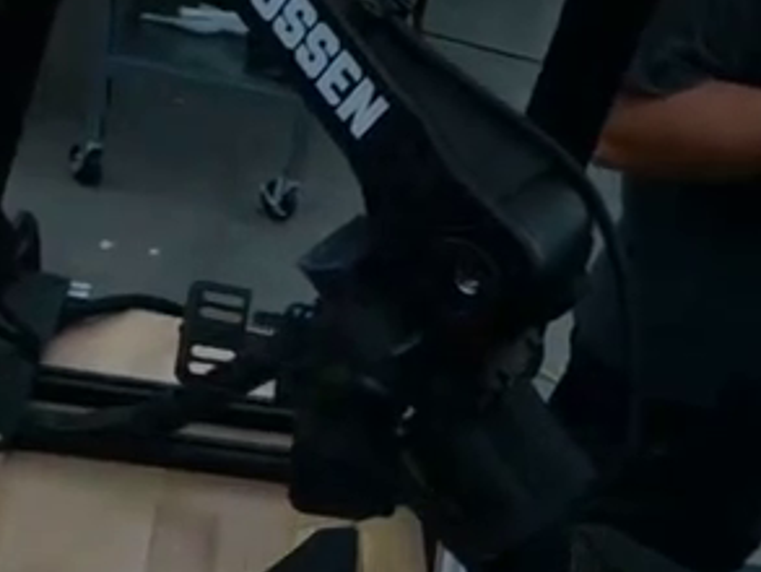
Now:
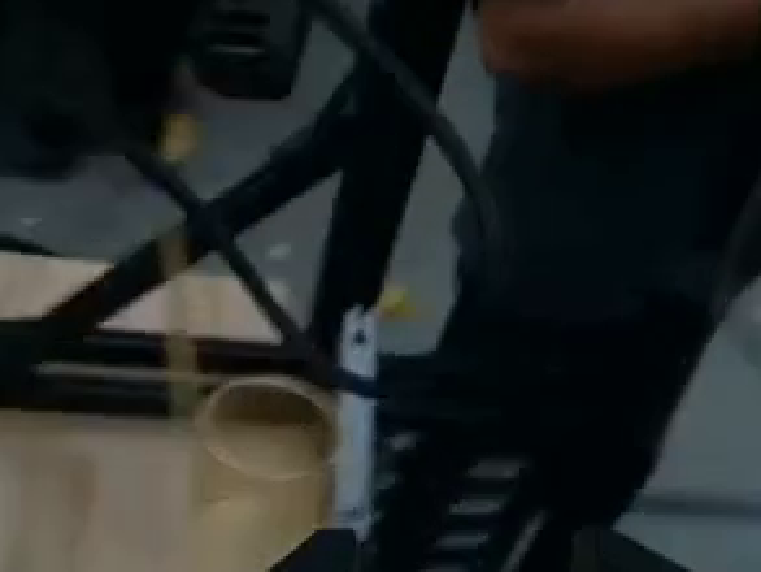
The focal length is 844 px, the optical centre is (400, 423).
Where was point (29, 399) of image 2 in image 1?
[167, 456]
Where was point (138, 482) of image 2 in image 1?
[259, 542]
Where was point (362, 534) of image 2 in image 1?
out of view
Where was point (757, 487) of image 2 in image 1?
out of view
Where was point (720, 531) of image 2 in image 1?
out of view
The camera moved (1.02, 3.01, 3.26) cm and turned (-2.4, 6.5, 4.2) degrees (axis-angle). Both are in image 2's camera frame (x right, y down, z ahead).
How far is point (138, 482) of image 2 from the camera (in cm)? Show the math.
In image 1: (259, 542)
Lens distortion: small
With the camera's turn undone = (259, 542) rotated by (2.4, -6.5, -4.2) degrees = (167, 522)
Disparity in y = 522 - 482 = 40 px
Pixels from centre = 522 - 423 = 99 px
Depth = (focal length × move down - pixels from centre × move ahead) / disparity = (844 × 3.01 - 99 × 3.26) / 40 = (2540.44 - 322.74) / 40 = 2217.7 / 40 = 55.4 cm
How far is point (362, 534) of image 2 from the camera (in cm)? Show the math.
In image 1: out of view, so can't triangulate
Estimated depth ≈ 55.8 cm
